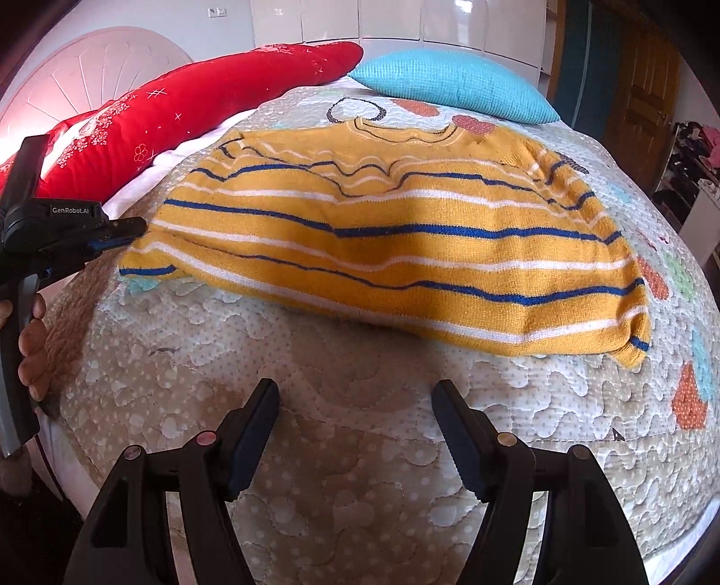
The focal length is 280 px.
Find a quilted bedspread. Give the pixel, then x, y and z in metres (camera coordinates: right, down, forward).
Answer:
[360,450], at (0.002, 0.059, 0.105)

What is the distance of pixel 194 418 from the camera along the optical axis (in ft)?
0.37

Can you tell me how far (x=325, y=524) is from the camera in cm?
8.5

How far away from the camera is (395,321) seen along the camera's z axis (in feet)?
0.43

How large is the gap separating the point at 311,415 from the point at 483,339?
88 mm

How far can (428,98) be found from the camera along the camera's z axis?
1.399 feet

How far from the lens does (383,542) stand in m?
0.08

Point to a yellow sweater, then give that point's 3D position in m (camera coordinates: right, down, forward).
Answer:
(383, 234), at (0.015, -0.040, 0.146)

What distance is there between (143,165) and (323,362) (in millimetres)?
518

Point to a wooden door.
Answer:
(643, 90)

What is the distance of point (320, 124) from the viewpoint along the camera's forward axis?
0.37 m

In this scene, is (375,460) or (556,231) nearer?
(375,460)

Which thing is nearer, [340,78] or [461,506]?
[461,506]

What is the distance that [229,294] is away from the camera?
0.533 feet

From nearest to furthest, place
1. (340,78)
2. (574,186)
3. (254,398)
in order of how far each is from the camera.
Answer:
1. (254,398)
2. (574,186)
3. (340,78)

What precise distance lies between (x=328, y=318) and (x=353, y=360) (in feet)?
0.09

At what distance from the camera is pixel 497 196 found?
14.2 cm

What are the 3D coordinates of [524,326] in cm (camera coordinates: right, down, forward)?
(8.6, 0.9, 12.1)

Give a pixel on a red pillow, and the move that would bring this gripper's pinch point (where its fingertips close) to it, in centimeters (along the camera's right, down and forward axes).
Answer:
[179, 112], offset (-32.8, -40.4, 20.9)

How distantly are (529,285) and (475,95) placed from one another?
1.650 feet

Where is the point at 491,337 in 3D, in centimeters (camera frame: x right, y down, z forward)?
(6.6, 1.4, 12.2)

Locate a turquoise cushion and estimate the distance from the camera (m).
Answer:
(455,85), 0.379 m
